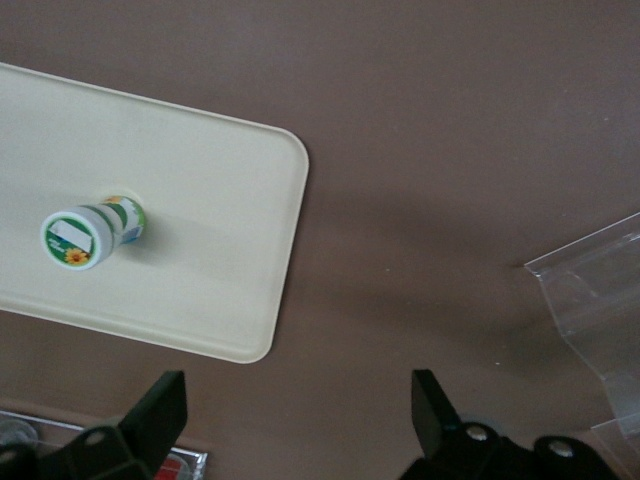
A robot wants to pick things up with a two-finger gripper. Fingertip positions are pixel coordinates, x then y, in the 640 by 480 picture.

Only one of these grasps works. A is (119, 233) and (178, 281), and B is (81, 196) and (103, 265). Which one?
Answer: B

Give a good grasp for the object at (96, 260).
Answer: [[70, 195], [114, 267]]

